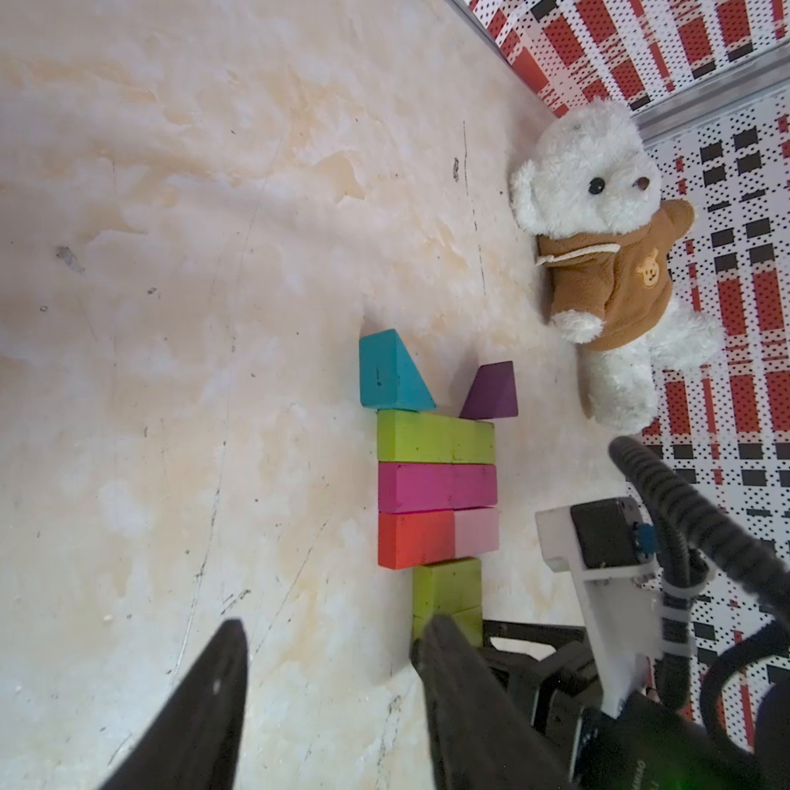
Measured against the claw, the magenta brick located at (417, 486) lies right.
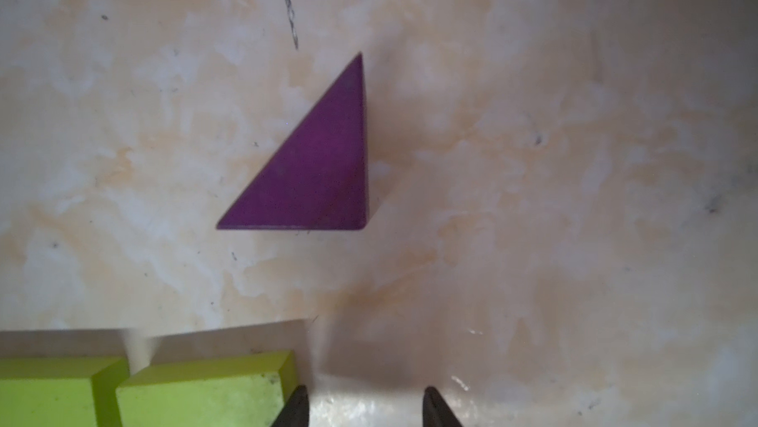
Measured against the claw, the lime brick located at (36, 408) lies left.
